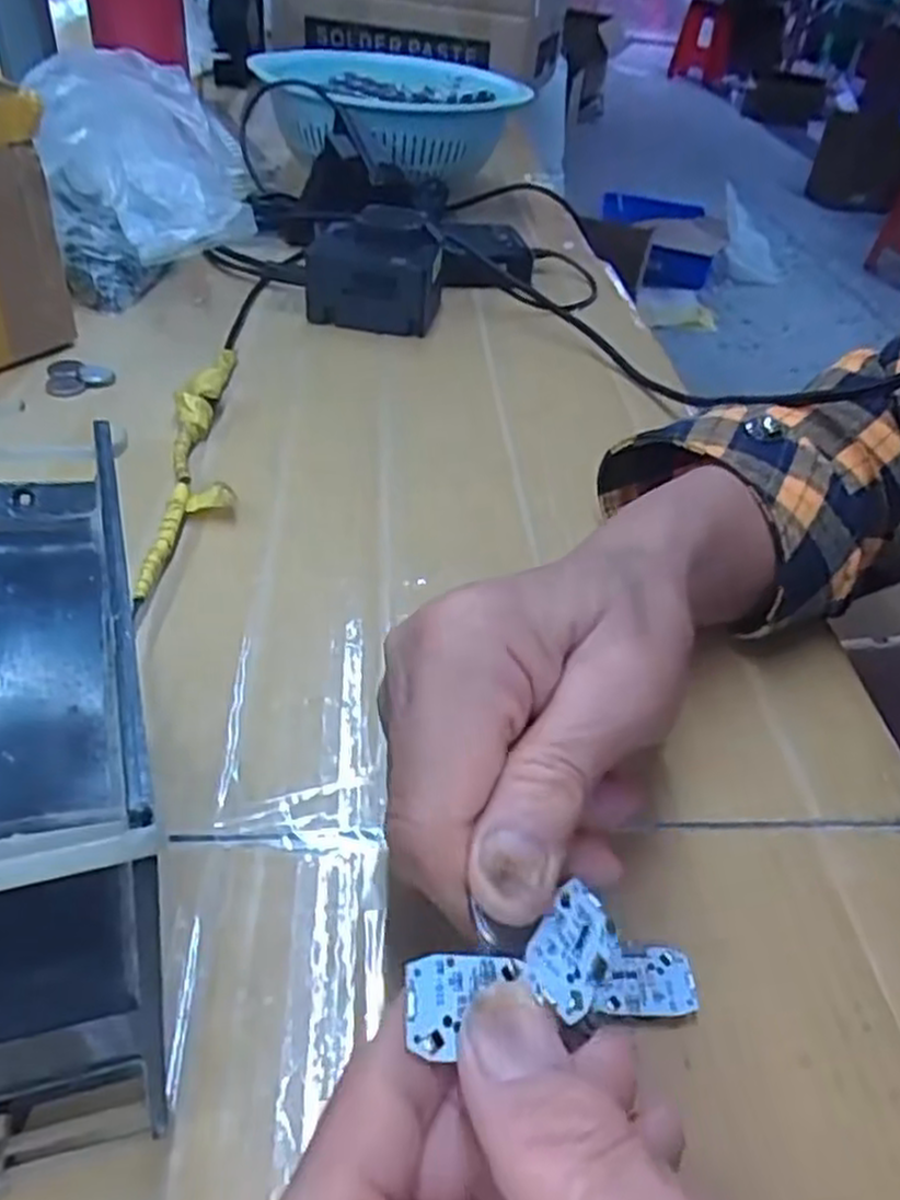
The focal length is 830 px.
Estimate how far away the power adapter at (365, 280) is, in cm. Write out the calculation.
Opposite edges: (306, 272), (441, 272)
Actual span: about 8.5 cm
Apparent span = 441 - 306 = 135 px
Distance from the camera = focal length * actual span / apparent span = 830 * 8.5 / 135 = 52.3 cm
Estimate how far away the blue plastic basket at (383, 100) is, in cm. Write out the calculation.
Opposite edges: (248, 61), (533, 100)
Actual span: about 24.0 cm
Apparent span = sqrt((533 - 248)^2 + (100 - 61)^2) = 288 px
Distance from the camera = focal length * actual span / apparent span = 830 * 24.0 / 288 = 69.2 cm
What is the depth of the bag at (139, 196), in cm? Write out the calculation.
Opposite edges: (64, 51), (123, 310)
Actual span: about 15.8 cm
Apparent span = sqrt((123 - 64)^2 + (310 - 51)^2) = 266 px
Distance from the camera = focal length * actual span / apparent span = 830 * 15.8 / 266 = 49.3 cm
